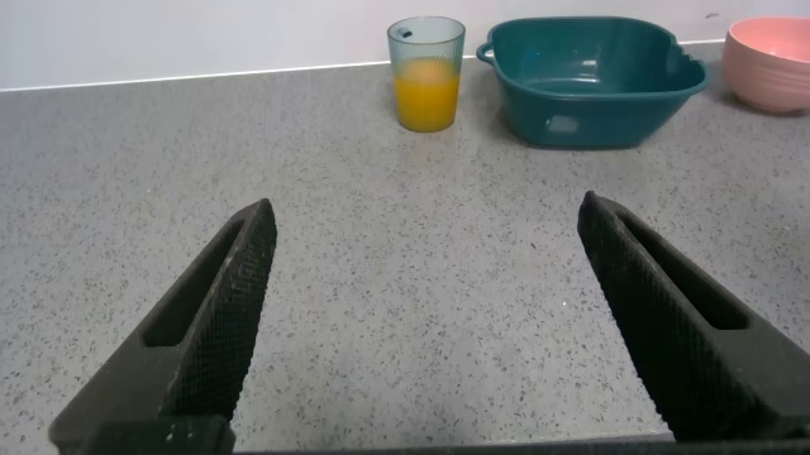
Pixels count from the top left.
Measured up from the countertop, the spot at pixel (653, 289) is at 0.188 m.
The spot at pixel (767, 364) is 0.194 m above the countertop.
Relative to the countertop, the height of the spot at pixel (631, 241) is 0.188 m.
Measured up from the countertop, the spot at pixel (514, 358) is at 0.000 m.
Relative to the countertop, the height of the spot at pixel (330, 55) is 0.017 m.
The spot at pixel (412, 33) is 0.092 m above the countertop.
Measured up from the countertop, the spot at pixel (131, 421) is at 0.202 m.
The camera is 0.265 m above the countertop.
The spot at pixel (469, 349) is 0.000 m above the countertop.
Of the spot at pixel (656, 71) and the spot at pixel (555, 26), the spot at pixel (555, 26) is higher.
